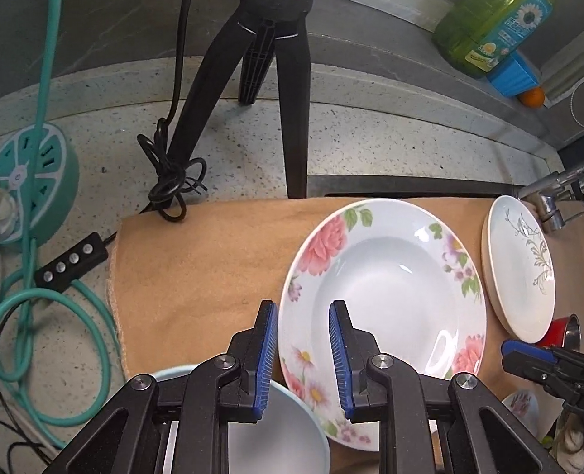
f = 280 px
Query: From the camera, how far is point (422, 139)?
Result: approximately 328 mm
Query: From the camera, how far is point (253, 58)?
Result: approximately 157 mm
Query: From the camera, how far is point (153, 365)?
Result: approximately 141 mm
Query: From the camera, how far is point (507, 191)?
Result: approximately 365 mm
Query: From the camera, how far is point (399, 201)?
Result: approximately 194 mm
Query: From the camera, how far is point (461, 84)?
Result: approximately 279 mm
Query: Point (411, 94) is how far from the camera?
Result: approximately 284 mm
